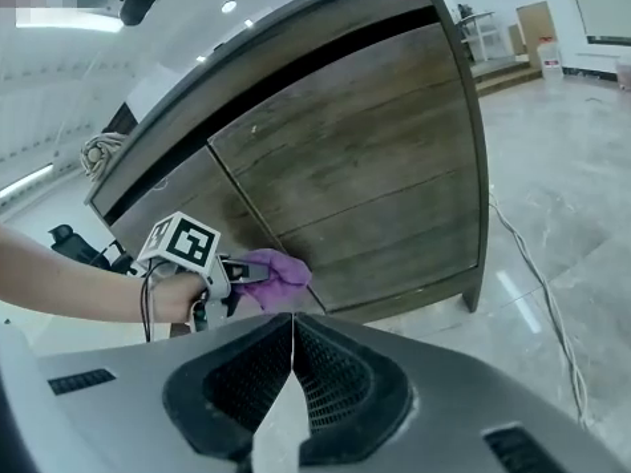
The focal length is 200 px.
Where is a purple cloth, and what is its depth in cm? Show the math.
Position in the image: (288, 277)
Opposite edges: (252, 296), (288, 255)
Size in the image = sqrt((288 - 252)^2 + (296 - 255)^2) = 55 px
True size: about 9.7 cm
Depth = focal length * true size / size in the image = 200 * 9.7 / 55 = 35.3 cm
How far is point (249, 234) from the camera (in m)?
0.36
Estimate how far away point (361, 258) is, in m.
0.36
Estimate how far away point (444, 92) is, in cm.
20.4
